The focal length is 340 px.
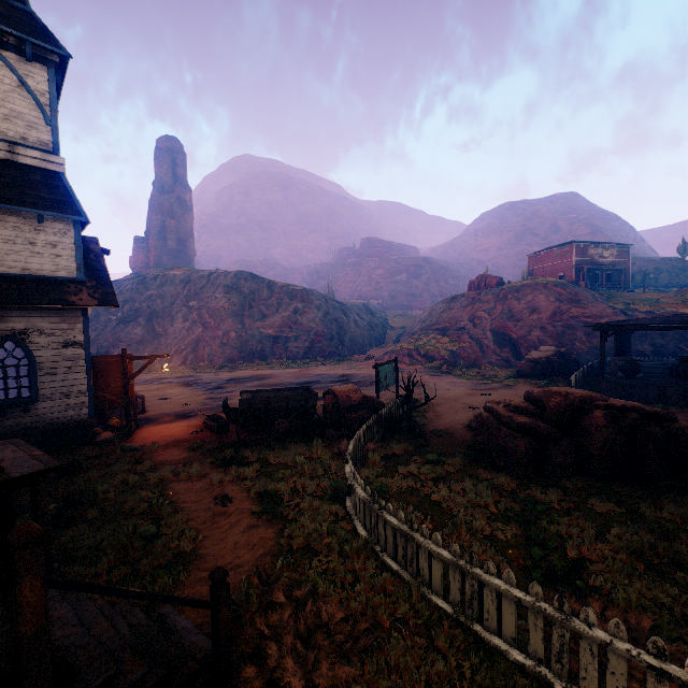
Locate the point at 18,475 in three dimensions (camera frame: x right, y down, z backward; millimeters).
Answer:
(-3447, 1396, -3646)

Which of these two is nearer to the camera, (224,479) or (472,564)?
(472,564)

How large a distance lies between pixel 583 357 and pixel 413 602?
31.2 meters

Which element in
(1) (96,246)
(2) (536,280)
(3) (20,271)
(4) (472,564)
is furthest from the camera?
(2) (536,280)

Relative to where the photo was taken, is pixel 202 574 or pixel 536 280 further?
pixel 536 280

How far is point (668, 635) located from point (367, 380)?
21.8m

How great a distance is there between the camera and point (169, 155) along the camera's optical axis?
67.9 m

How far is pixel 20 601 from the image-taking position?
87.8 inches

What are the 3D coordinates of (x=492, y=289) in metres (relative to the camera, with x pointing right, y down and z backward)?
(16.85, -6.14, -38.94)

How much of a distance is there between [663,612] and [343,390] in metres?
8.99

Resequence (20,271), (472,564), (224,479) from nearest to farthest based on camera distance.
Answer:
(472,564), (224,479), (20,271)

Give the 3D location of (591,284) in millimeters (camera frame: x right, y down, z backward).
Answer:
(33810, -8141, -46938)

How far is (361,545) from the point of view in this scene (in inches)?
232

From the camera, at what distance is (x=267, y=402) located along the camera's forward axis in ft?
38.9

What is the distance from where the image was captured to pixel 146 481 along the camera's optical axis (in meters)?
9.16

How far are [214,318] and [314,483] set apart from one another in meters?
38.9

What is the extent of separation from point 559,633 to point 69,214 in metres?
15.9

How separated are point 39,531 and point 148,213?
8262cm

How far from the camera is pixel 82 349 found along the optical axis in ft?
39.6

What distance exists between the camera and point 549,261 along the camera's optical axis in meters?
49.8

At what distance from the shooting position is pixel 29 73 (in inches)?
448

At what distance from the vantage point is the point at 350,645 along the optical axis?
420 centimetres

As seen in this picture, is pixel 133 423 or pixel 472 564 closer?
pixel 472 564
